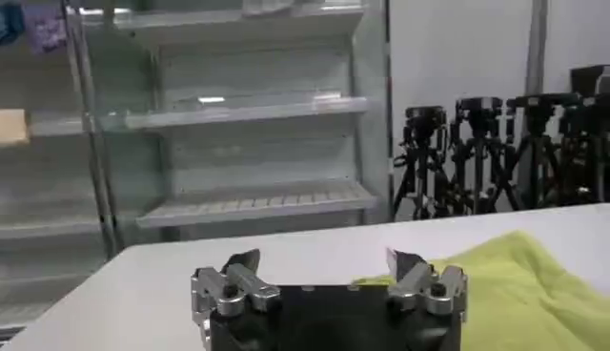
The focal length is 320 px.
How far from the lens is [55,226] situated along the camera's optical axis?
1113mm

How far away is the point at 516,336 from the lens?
32.3 centimetres

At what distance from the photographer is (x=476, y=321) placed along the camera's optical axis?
13.76 inches

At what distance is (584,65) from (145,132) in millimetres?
2354

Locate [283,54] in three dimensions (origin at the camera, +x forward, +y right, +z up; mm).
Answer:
(1473, -105, 585)

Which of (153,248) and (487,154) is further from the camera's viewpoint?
(487,154)

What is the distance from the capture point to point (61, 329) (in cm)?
42.1

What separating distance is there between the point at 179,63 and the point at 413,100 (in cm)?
121.0

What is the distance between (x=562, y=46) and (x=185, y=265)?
2.230m

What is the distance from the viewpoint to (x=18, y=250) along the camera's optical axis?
144.7 cm

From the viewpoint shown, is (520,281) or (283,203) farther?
(283,203)

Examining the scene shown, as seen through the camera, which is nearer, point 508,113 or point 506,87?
point 508,113

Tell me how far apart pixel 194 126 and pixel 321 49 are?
69.6 cm

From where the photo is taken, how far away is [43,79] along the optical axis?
1.394 metres

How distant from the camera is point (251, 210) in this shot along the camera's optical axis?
116.0cm

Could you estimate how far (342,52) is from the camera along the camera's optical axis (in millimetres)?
1487

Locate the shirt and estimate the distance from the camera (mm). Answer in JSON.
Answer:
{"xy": [534, 291], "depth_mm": 379}

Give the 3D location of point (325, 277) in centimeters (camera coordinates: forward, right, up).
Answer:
(51.4, 3.2, -15.9)
